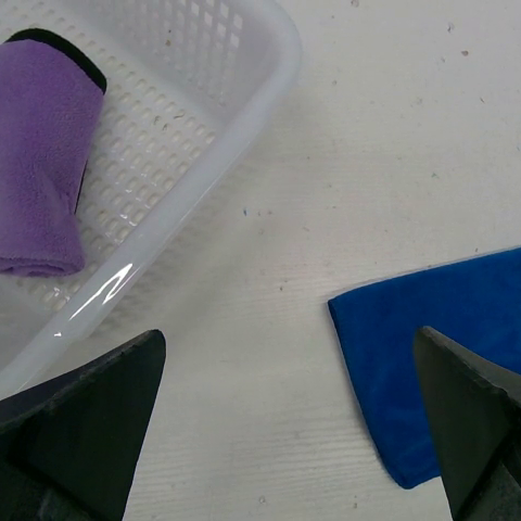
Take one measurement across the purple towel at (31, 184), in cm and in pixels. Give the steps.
Real size ≈ 14.7 cm
Edges: (27, 274), (39, 29)
Size in pixels = √((39 − 27)² + (274 − 29)²) = 245 px
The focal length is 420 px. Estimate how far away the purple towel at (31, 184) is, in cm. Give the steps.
Depth = focal length × real size ÷ size in pixels = 420 × 14.7 ÷ 245 = 25.2 cm
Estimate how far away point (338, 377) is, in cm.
30.7
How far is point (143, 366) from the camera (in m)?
0.126
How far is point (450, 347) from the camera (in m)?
0.119
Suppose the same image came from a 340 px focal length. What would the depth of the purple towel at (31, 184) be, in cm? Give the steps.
Depth = focal length × real size ÷ size in pixels = 340 × 14.7 ÷ 245 = 20.4 cm
